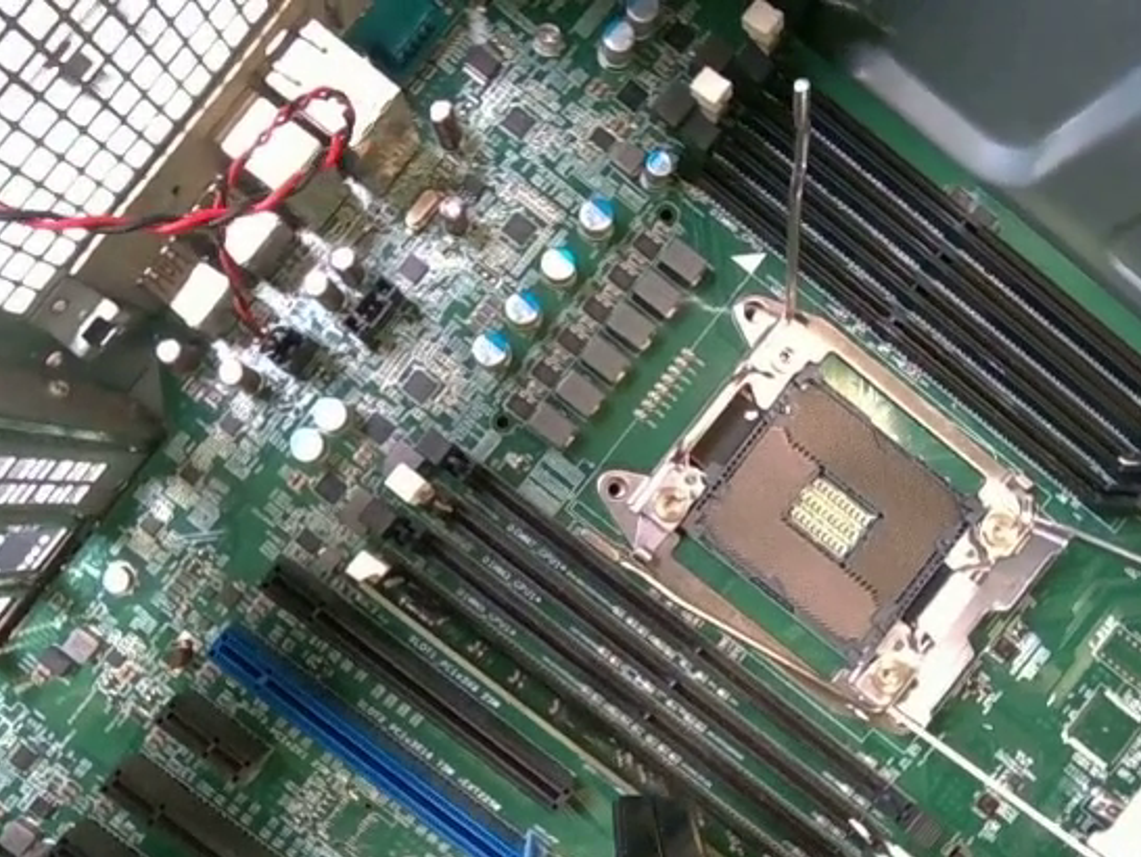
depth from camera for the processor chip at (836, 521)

0.211 m

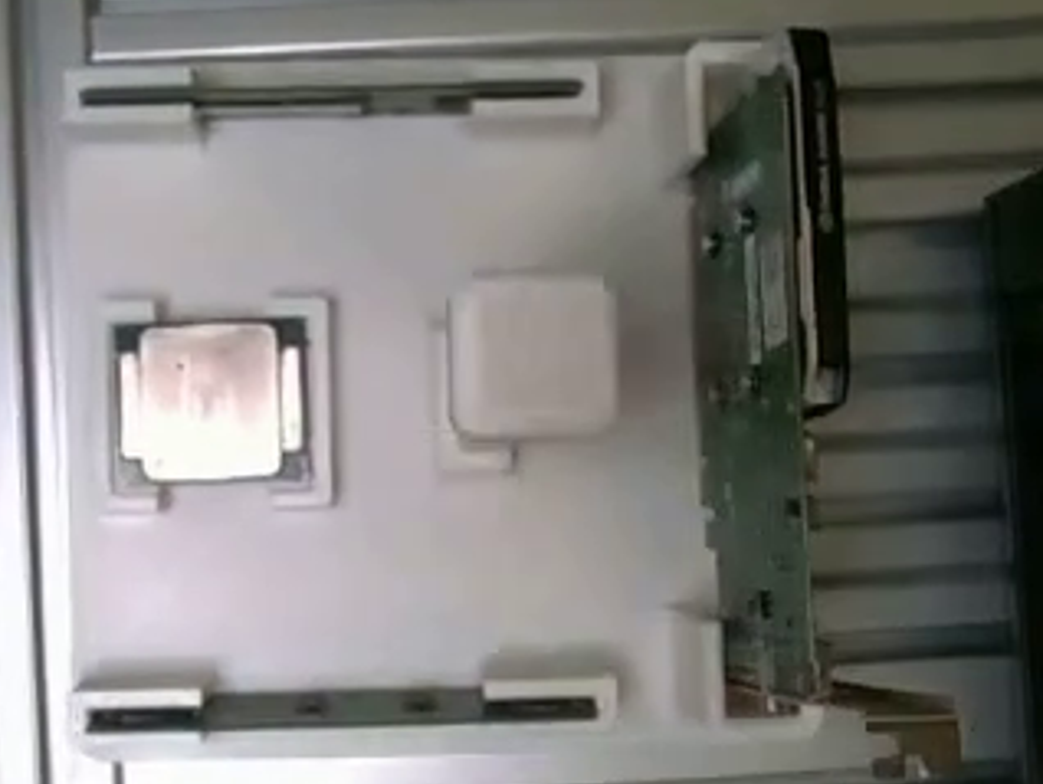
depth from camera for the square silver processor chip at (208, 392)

0.348 m

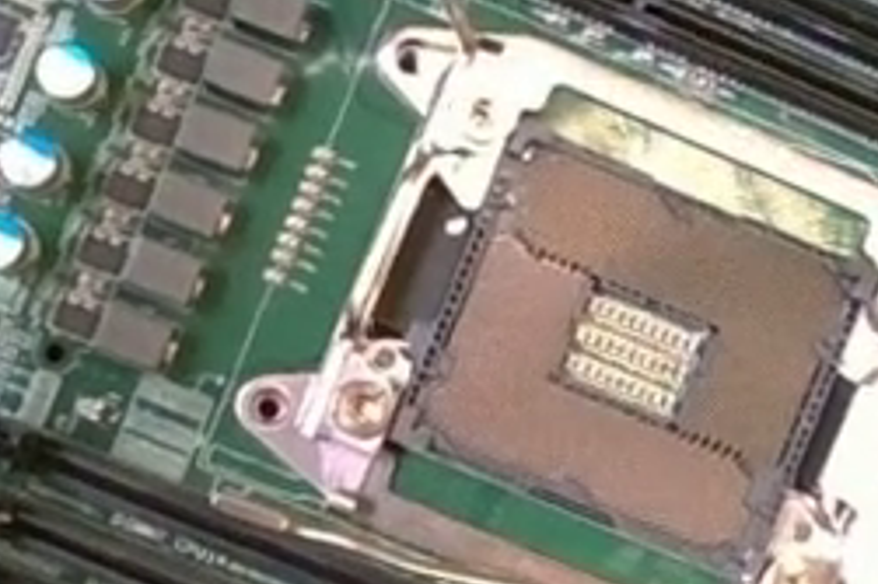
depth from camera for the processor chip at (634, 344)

0.210 m

